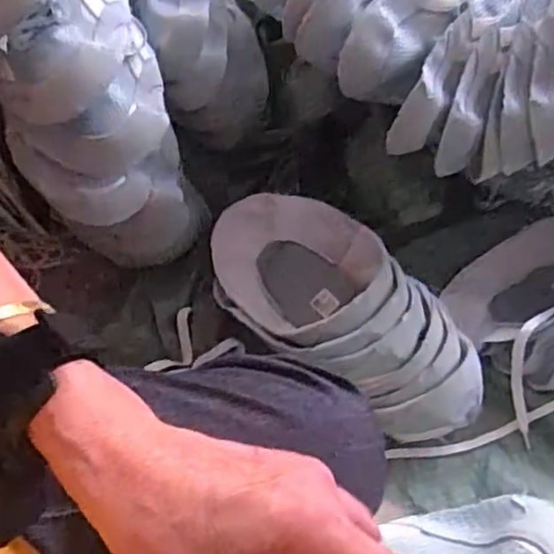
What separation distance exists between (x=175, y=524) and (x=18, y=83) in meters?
0.537

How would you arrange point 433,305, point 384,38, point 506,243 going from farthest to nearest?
point 506,243 > point 433,305 > point 384,38

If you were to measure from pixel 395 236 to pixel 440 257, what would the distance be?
0.067m

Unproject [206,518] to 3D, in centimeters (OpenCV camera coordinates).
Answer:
(-2.6, 8.8, 23.8)

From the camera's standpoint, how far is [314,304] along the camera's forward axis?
76.4cm

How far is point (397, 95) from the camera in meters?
0.680

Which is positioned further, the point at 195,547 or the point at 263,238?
the point at 263,238

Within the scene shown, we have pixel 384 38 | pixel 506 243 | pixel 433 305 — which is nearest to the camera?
pixel 384 38

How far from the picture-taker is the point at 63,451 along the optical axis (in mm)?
244

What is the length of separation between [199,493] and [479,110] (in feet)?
1.722

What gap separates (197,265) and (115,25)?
302mm

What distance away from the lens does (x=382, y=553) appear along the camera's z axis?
0.810 feet

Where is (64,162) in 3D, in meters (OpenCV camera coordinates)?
(-0.203, -0.109, 0.632)

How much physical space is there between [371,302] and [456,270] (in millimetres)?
266

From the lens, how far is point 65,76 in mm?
588

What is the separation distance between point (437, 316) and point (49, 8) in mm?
511

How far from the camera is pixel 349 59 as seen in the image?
2.061 ft

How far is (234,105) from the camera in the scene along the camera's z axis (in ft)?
2.699

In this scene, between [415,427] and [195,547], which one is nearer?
[195,547]

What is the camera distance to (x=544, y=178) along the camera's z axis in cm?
89.9

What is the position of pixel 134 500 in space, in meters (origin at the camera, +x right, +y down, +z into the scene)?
(-0.052, 0.081, 0.238)

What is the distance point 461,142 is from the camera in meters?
0.670

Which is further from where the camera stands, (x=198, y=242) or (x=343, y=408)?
(x=198, y=242)
